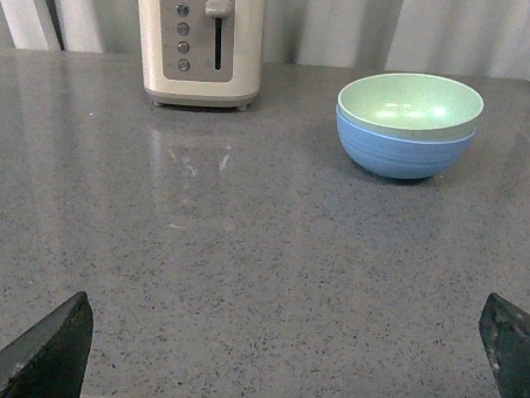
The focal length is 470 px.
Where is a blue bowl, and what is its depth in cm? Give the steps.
Pixel: (391, 157)
Edge pixels: (340, 141), (458, 156)
Size in pixels = sqrt((458 - 340)^2 + (156 - 141)^2) = 119 px
Actual size ≈ 10.7 cm
Distance = focal length * actual size / size in pixels = 470 * 10.7 / 119 = 42.3 cm
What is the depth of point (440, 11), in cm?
74.5
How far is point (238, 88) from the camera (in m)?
0.566
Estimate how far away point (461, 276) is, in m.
0.337
